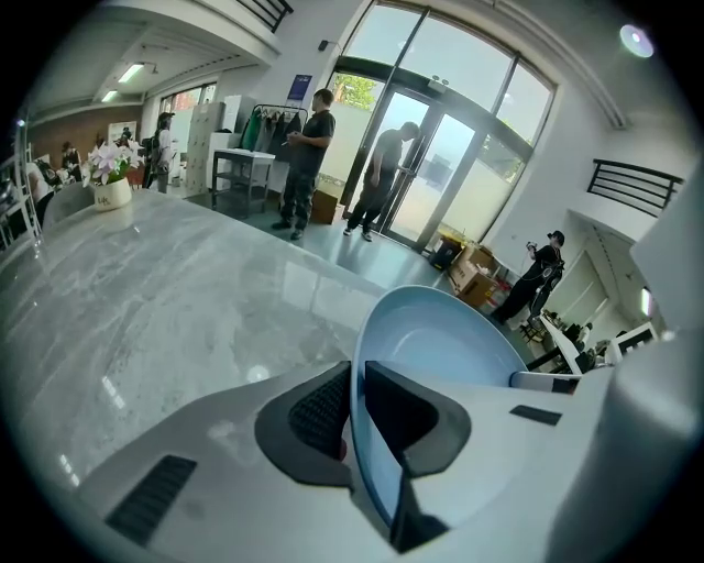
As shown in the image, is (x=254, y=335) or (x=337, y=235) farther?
(x=337, y=235)

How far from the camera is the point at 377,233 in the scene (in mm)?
2848

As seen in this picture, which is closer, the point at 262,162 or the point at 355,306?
the point at 355,306

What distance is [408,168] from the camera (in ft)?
7.344

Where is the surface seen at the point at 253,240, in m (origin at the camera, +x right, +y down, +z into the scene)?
(-0.197, -0.081, 0.288)

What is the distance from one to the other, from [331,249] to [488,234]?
2.663 metres

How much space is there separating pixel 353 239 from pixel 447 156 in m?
1.991

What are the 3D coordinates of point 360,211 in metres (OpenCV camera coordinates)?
(0.071, -0.991, 2.228)

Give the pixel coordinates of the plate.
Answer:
(441,341)

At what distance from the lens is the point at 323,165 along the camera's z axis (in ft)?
7.940

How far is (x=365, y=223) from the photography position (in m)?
2.424

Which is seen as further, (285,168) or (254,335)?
(285,168)

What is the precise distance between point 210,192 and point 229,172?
792 millimetres

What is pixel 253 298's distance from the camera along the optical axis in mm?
195

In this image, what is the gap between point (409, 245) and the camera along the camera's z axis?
289.9 centimetres

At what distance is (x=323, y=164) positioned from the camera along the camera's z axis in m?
2.411

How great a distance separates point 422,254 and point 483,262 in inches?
41.63

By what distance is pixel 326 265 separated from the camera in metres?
0.306
